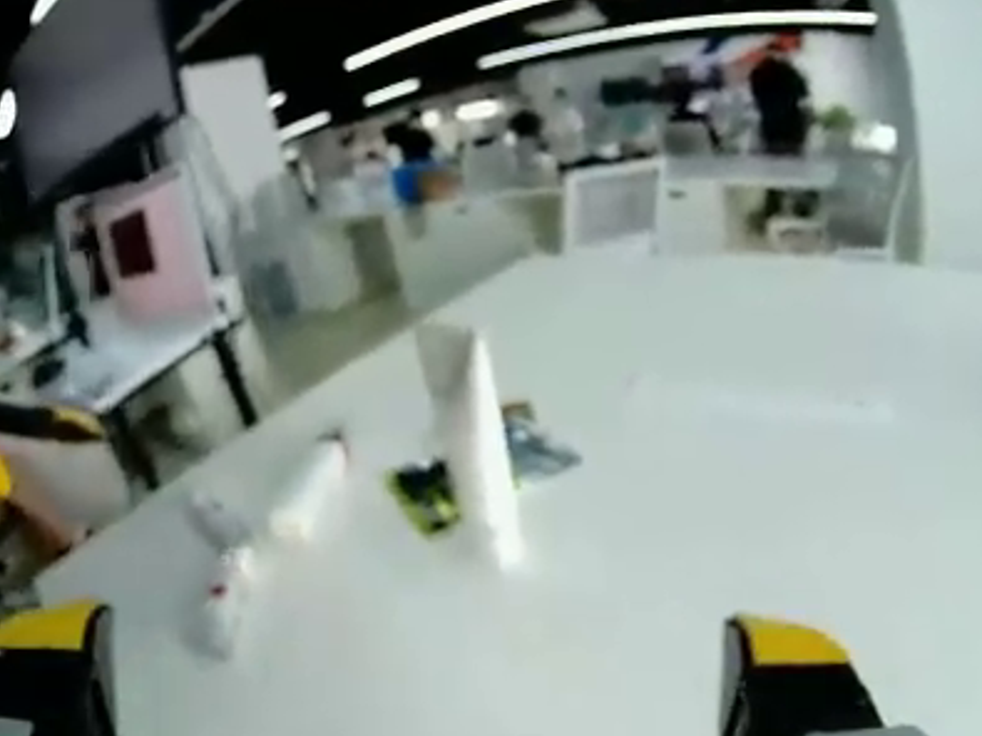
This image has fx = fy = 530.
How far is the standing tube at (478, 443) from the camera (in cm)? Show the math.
Physical size ≈ 4.6 cm
Opposite edges: (441, 451), (507, 437)
Size in the image = √((507 - 441)² + (451 - 437)²) = 67 px
Depth = focal length × physical size / size in the image = 530 × 4.6 / 67 = 36.4 cm
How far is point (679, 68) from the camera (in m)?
3.491
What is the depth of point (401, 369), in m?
0.775
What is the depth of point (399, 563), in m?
0.399
